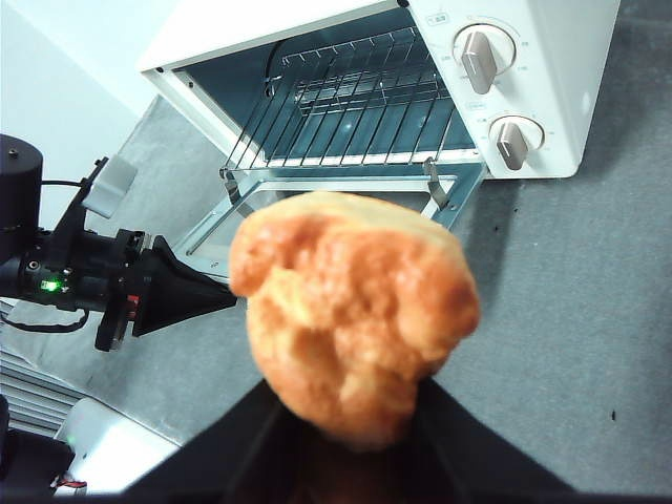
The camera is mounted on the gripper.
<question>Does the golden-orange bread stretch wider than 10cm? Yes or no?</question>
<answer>No.</answer>
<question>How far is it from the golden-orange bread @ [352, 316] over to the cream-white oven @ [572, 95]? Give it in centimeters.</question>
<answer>29.6</answer>
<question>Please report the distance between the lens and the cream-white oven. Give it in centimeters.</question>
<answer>31.2</answer>
